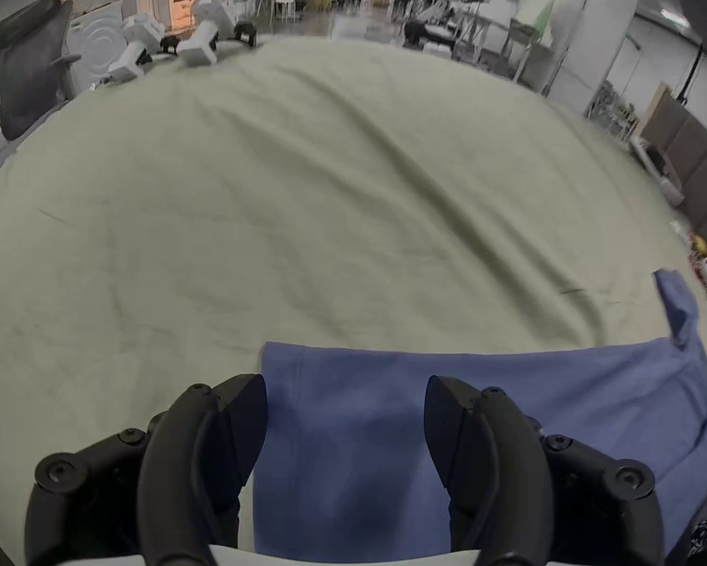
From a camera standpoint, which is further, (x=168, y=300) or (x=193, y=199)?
(x=193, y=199)

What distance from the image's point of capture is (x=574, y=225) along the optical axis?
0.214m

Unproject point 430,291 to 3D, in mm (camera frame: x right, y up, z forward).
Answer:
(45, -5, 152)

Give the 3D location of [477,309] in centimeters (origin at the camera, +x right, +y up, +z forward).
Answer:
(7.4, -1.7, 15.0)

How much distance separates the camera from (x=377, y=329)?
137 millimetres

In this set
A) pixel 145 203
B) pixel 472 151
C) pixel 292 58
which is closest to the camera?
pixel 145 203

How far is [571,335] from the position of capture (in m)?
0.147

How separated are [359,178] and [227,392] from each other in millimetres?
171

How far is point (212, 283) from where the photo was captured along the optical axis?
0.453ft

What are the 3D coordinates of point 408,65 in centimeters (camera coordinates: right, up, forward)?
(11.7, 44.9, 42.5)

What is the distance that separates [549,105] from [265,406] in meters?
0.911

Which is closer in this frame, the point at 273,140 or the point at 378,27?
the point at 273,140

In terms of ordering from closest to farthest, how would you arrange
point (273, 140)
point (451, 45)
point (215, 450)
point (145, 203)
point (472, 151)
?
point (215, 450) → point (145, 203) → point (273, 140) → point (472, 151) → point (451, 45)

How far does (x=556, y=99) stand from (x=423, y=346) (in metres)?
3.611

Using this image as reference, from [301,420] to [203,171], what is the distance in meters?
0.197

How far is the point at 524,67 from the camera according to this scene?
2.497m

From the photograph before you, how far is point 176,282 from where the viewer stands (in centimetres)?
13.5

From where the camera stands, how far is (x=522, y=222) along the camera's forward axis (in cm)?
19.8

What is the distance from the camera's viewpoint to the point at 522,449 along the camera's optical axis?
0.183 feet

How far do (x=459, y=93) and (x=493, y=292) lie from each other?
0.406 metres

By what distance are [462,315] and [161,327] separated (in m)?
0.170

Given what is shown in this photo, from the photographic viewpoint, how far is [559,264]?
18.0 cm

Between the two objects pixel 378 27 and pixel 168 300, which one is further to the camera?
pixel 378 27
